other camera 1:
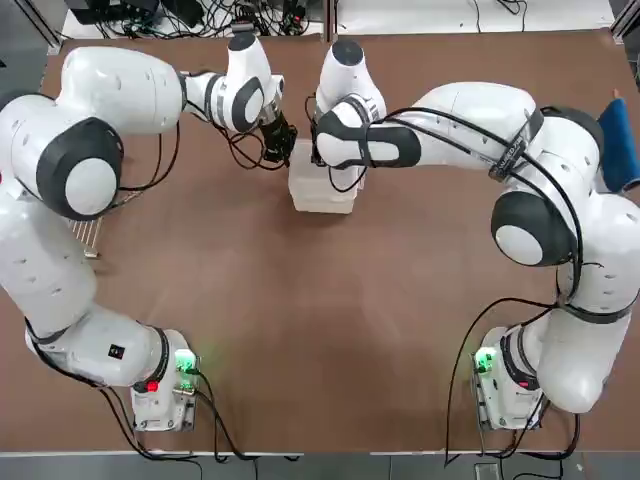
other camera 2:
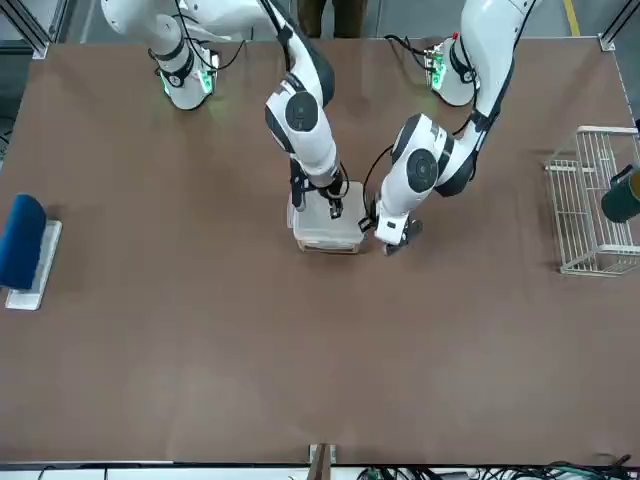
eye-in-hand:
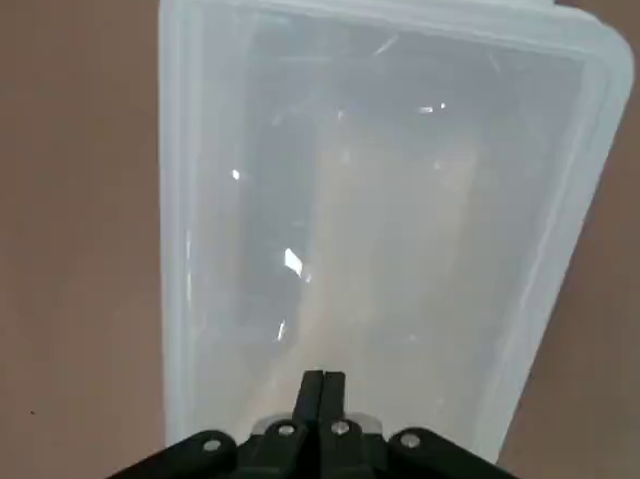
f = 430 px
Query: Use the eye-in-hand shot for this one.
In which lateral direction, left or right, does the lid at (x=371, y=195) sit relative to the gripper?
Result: Should be right.
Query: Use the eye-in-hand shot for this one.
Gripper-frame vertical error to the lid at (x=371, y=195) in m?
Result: That's 0.070 m up, gripper frame.
